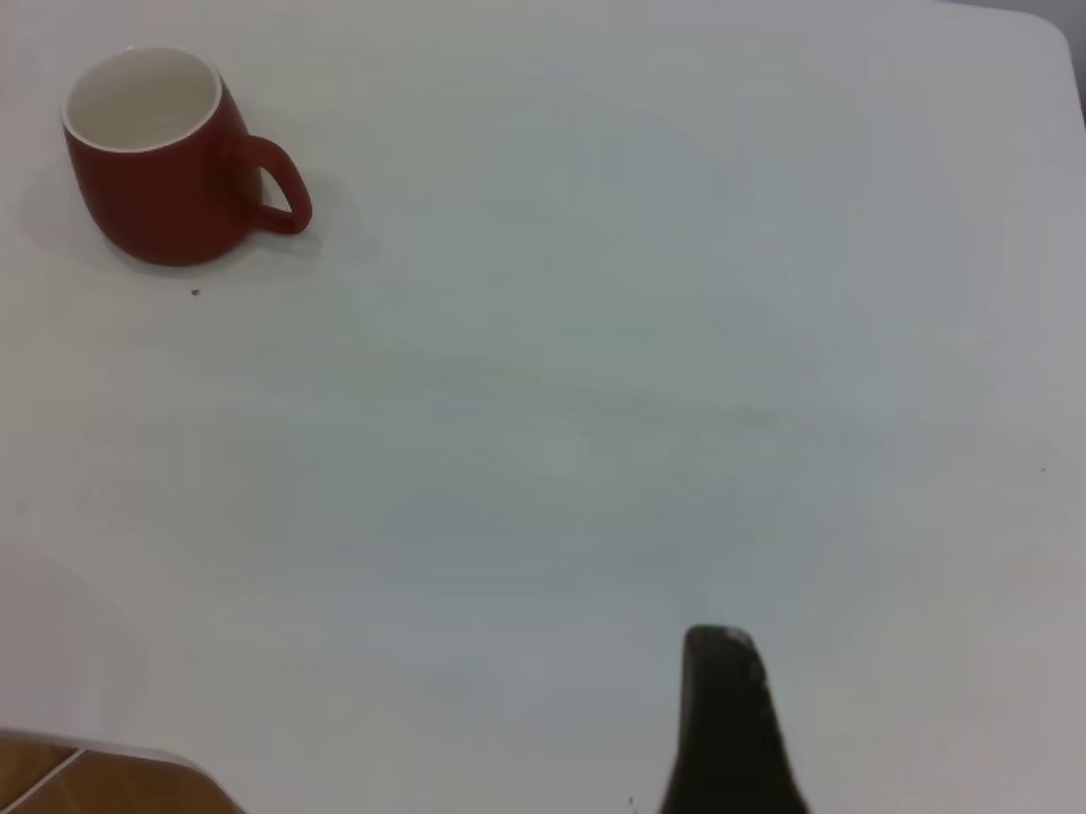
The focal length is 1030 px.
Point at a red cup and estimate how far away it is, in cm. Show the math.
Location: (153, 189)
Edge pixels: (78, 185), (246, 131)
Size in the image = √((246 - 78)² + (185 - 131)²) = 176 px
Real size ≈ 9.0 cm
Depth = focal length · real size / size in the image = 1030 · 9.0 / 176 = 52.7 cm
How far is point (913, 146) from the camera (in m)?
0.644
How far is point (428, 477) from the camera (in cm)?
52.1
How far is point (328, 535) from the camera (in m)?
0.504
